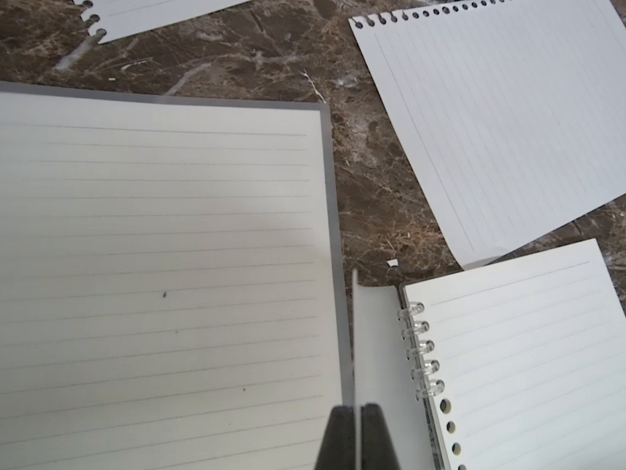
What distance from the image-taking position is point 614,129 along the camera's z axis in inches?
10.34

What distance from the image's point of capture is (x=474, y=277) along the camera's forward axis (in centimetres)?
21.5

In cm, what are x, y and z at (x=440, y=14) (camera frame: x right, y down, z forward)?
(9.6, -15.5, 26.3)

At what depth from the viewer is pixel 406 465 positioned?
7.30 inches

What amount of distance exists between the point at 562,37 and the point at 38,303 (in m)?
0.384

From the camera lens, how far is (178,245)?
0.195 meters

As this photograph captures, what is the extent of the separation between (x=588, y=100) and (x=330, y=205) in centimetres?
22.8

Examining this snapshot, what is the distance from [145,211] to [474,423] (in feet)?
0.652

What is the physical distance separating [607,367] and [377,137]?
0.195 metres

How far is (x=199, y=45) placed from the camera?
8.98 inches

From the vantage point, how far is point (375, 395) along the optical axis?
191mm

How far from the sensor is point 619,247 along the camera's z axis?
0.780 feet

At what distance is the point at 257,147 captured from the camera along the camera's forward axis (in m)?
0.213

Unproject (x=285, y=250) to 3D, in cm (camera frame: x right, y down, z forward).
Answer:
(-1.3, 0.7, 20.2)

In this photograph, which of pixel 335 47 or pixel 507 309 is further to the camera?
pixel 335 47

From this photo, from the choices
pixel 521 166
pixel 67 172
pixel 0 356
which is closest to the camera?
pixel 0 356

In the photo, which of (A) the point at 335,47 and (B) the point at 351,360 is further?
(A) the point at 335,47

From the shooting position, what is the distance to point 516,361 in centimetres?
20.6

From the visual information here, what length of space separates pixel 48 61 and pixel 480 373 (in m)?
0.284

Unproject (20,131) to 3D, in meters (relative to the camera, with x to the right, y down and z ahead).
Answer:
(-0.141, -0.048, 0.196)

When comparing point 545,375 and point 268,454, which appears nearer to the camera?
point 268,454

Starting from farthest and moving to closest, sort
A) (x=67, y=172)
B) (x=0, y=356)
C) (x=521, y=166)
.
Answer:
(x=521, y=166)
(x=67, y=172)
(x=0, y=356)

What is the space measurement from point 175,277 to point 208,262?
0.016 metres
